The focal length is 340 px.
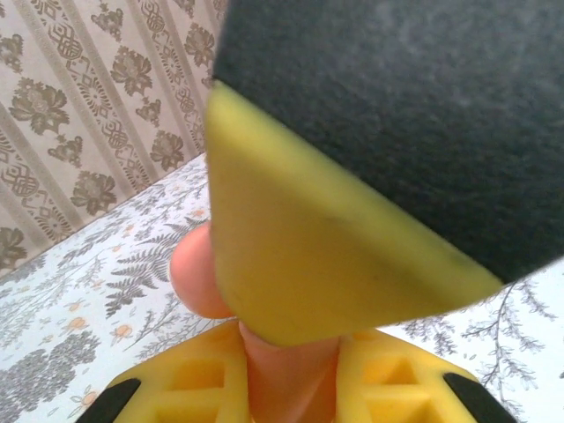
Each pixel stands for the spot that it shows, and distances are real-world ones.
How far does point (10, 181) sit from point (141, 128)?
19.6 cm

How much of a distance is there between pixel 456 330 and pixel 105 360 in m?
0.282

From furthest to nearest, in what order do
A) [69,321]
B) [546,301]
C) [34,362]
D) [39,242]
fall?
[39,242], [69,321], [34,362], [546,301]

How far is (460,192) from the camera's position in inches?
1.21

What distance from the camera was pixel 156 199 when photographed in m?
0.511

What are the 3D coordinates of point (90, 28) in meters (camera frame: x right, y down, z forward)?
(-0.272, -0.256, 0.475)

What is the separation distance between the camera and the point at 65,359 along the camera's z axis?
0.298 m

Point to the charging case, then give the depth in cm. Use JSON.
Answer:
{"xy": [200, 281], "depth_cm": 6.7}

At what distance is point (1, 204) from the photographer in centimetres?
44.2

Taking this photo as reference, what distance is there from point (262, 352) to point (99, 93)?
21.64 inches

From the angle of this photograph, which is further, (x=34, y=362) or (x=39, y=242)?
(x=39, y=242)

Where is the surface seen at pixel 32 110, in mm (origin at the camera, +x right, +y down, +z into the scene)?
(-331, -133, 445)

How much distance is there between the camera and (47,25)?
17.25 inches

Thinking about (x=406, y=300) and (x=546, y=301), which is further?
(x=546, y=301)

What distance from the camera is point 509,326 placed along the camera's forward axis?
23.7 centimetres

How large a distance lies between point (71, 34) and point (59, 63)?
1.67 inches

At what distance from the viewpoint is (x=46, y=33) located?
1.440ft

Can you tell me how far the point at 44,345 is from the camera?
0.319m
